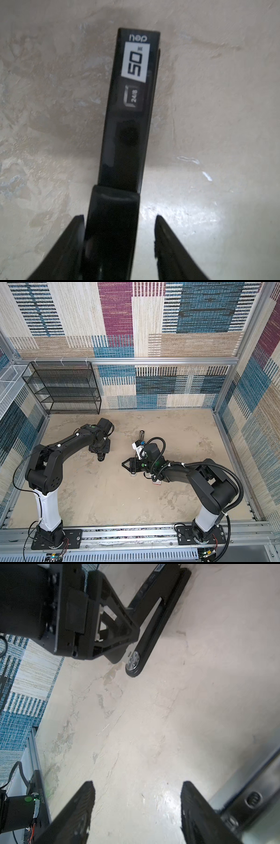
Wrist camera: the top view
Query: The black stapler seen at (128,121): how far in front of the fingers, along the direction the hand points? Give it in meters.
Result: 0.014 m from the fingertips.
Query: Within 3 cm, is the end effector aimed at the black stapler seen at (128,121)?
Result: No
